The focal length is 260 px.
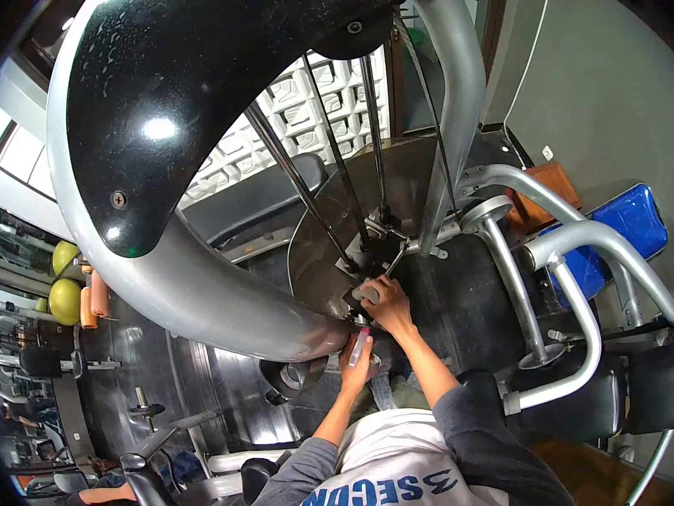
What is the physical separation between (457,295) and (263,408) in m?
1.301

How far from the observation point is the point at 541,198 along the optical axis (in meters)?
0.682

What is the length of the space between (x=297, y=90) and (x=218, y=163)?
647 mm

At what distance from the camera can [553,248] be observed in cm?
32.7

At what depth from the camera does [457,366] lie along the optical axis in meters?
1.165

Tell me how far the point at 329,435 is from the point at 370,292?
31.4 centimetres

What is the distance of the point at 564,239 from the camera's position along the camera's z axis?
1.050 ft

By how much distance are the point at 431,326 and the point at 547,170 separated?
1161mm

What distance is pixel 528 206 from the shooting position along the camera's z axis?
103.8 cm

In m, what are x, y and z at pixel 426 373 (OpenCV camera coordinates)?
(0.164, 0.220, 0.419)

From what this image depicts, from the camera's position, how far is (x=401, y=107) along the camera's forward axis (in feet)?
4.474

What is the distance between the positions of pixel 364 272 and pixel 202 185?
4.110 ft

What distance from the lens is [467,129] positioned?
0.487 m

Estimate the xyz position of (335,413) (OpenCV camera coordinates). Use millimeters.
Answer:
(-6, 303, 422)

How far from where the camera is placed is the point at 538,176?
1082mm

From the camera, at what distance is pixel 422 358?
43.4 centimetres

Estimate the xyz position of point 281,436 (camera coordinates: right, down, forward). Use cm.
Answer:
(-34.4, 107.7, 123.0)
